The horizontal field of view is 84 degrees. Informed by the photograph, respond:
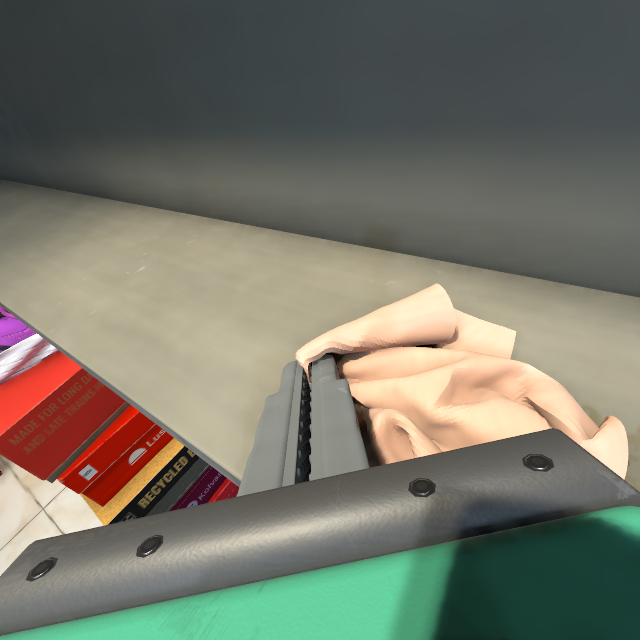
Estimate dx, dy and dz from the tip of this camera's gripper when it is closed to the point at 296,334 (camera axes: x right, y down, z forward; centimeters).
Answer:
(-1.2, -2.1, 4.5)

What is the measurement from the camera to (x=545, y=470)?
0.060m

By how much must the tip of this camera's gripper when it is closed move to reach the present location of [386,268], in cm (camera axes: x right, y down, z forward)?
(5.3, -6.9, 8.0)

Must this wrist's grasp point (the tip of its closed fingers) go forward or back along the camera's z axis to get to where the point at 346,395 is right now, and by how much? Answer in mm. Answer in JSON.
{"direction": "back", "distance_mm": 55}

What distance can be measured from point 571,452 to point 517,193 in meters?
0.182

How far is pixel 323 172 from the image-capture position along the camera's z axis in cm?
27.0

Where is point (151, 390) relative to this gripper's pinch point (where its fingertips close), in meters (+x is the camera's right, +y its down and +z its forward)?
(-0.099, 0.012, 0.032)

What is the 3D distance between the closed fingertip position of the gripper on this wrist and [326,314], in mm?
65

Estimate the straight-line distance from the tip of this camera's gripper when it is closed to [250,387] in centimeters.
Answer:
4.2

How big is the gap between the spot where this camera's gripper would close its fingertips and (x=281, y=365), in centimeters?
3.4

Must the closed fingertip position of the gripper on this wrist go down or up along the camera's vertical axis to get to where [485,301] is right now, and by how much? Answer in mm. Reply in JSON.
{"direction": "up", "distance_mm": 42}

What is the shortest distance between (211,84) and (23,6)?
253mm

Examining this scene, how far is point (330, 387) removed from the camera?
0.451ft

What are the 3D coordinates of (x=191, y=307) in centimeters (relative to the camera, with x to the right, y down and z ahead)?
(-10.0, -1.0, 27.3)

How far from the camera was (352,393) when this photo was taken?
0.172 meters

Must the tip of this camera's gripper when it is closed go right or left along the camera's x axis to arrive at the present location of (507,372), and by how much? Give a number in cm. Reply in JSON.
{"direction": "right", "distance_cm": 9.0}

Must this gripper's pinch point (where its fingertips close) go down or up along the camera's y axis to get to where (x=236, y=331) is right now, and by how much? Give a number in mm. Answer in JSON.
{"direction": "up", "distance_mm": 23}

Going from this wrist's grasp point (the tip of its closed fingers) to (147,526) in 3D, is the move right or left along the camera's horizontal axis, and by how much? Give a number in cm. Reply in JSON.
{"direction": "left", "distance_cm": 3.0}

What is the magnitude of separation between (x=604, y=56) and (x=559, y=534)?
0.636ft

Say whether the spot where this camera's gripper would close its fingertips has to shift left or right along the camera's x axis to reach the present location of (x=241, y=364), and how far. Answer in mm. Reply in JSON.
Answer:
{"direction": "left", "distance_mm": 45}
